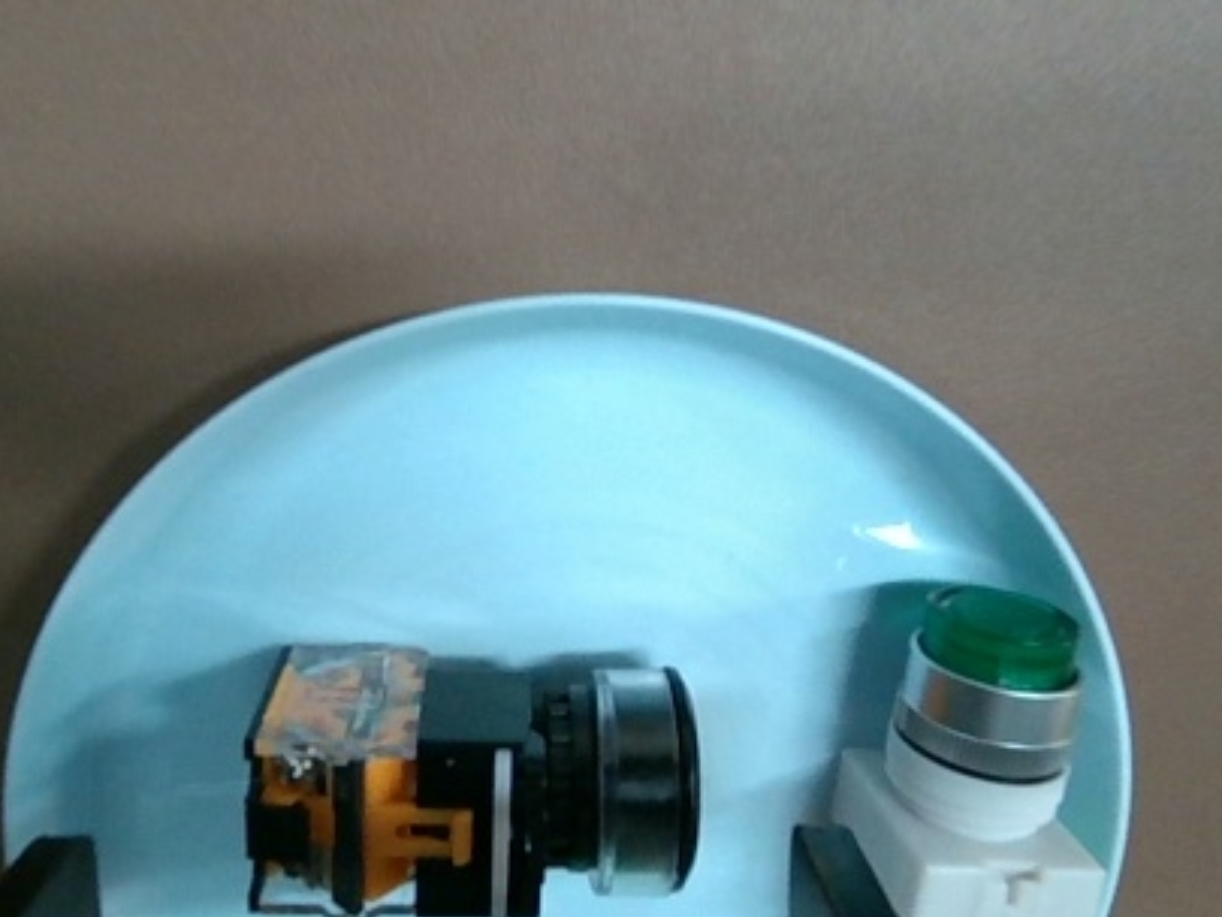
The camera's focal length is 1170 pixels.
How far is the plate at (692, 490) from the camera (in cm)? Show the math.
Actual size ≈ 17.9 cm
Edges: (16, 710), (1123, 710)
Apparent size = 1123 - 16 = 1107 px
Distance = focal length × actual size / apparent size = 1170 × 17.9 / 1107 = 18.9 cm
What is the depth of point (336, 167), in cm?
18.1
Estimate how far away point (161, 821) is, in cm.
20.2
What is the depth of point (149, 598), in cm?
19.1
